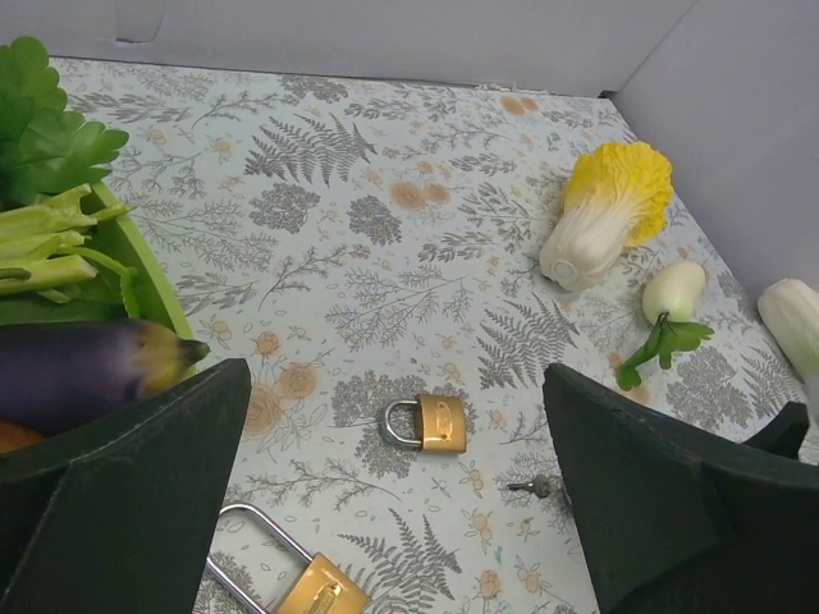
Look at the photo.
Operator: Am I closer to the key @ 538,486 or to the eggplant @ 77,371?
Robot: eggplant
